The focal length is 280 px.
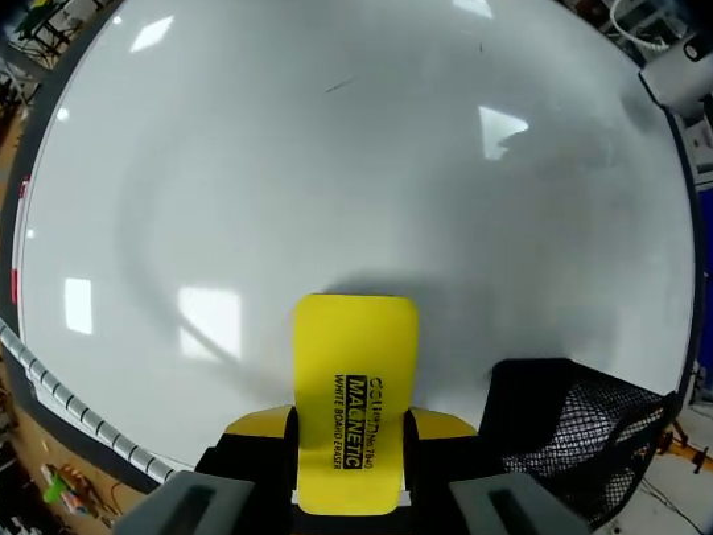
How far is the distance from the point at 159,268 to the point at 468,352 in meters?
0.189

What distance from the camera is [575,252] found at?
0.153 meters

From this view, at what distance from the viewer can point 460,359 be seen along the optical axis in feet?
0.476

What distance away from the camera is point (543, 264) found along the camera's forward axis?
15.1 centimetres

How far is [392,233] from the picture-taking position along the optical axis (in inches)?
5.72

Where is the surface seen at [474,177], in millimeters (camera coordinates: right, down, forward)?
(70, -54, 150)

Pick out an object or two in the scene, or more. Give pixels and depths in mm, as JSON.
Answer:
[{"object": "yellow eraser", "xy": [354, 365], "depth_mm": 106}]

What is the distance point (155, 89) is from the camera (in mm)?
140

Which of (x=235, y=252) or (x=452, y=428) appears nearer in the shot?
(x=452, y=428)

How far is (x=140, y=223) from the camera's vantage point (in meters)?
0.137

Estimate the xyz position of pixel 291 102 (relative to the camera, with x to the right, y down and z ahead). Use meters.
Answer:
(-0.039, -0.101, 0.145)

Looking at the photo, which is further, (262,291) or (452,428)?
(262,291)

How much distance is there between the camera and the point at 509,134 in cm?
15.3

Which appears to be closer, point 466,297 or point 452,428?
point 452,428

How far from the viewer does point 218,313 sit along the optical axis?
0.138 m

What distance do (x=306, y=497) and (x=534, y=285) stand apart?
17.8cm

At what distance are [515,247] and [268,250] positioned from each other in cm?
14.3

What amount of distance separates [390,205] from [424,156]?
3.7 cm
